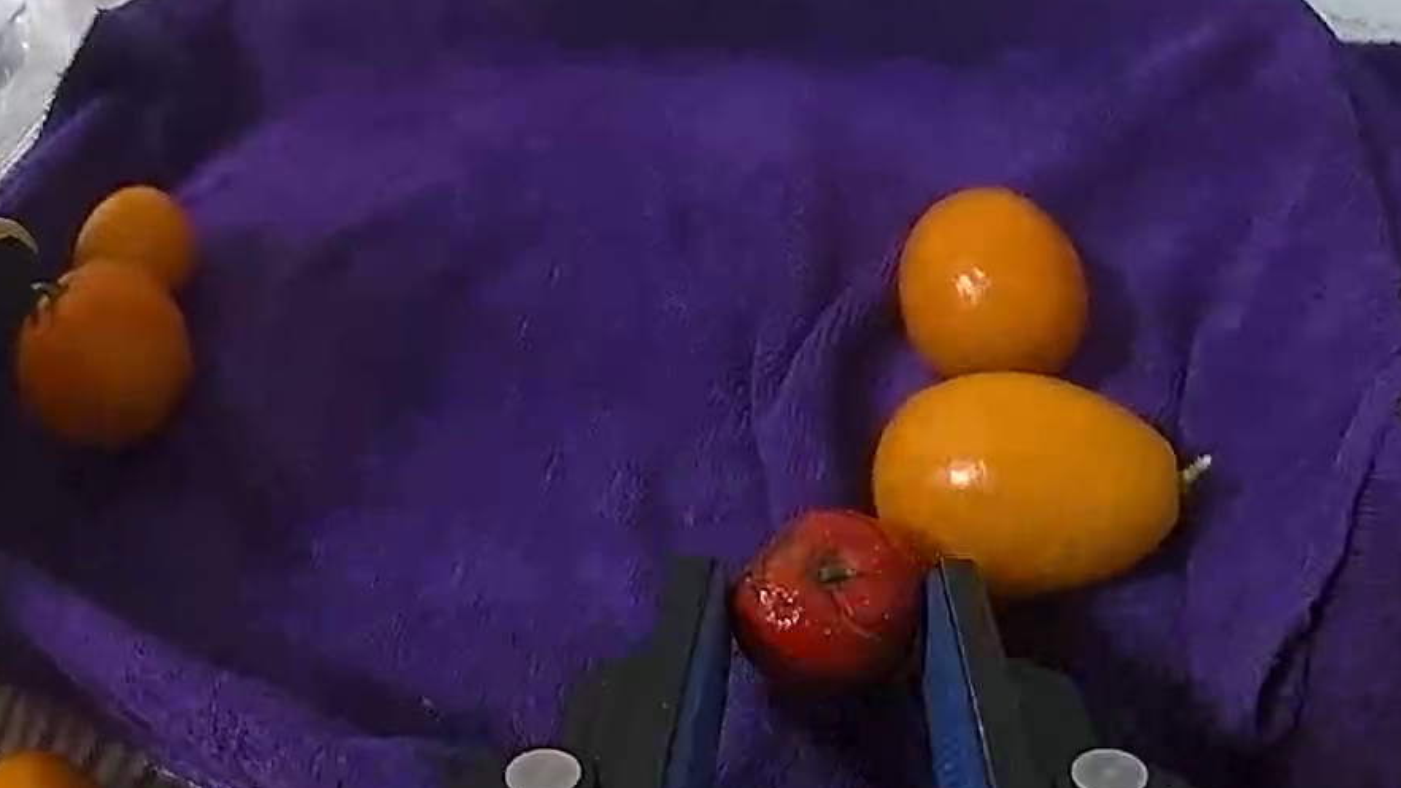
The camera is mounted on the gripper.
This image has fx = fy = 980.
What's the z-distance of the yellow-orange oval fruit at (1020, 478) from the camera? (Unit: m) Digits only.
0.123
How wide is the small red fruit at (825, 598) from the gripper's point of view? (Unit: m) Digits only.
0.022
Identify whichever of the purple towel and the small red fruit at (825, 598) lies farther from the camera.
purple towel
